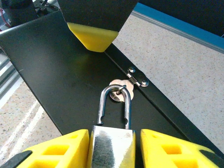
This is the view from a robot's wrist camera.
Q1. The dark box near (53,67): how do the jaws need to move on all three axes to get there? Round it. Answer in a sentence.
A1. Using the gripper's own axes, the move from the fingertips to the dark box near (53,67) is 2 inches to the left, 1 inch up and 2 inches forward.

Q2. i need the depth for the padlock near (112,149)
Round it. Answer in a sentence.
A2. Relative to the camera, the padlock near (112,149) sits at a depth of 3 inches.

